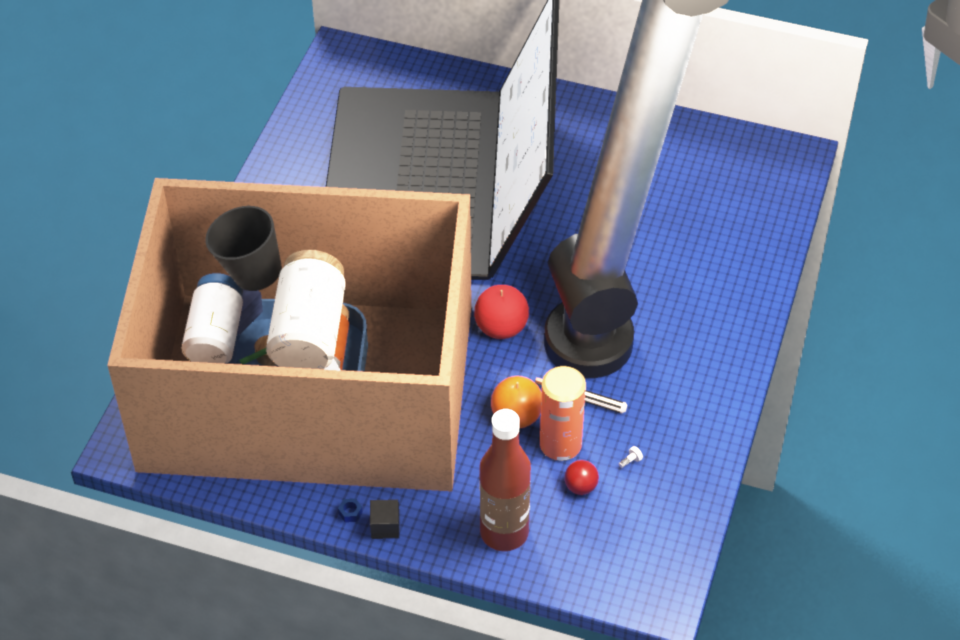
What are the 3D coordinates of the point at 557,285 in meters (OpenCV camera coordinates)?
(0.098, -0.044, 2.372)

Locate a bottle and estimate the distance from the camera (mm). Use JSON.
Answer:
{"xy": [505, 486], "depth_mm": 2167}

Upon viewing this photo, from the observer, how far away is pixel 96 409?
11.605 ft

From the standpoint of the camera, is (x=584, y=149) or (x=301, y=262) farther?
(x=584, y=149)

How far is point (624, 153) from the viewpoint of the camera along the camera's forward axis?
85.24 inches

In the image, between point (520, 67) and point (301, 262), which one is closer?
point (301, 262)

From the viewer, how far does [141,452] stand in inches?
91.19

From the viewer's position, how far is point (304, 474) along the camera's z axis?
2327 mm

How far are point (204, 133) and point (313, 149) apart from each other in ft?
4.414

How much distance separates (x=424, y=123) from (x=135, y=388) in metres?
0.705

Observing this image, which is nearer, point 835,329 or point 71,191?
point 835,329

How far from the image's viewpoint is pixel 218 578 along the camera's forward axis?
161.4cm

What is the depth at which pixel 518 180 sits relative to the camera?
2507 mm

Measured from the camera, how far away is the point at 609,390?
7.967 ft

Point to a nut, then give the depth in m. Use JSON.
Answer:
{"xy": [347, 505], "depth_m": 2.311}

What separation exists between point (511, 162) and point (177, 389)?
618 millimetres

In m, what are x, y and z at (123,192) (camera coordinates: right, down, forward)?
(-0.741, -0.265, 3.888)

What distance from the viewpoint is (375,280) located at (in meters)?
2.473

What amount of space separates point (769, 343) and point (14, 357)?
1718 mm
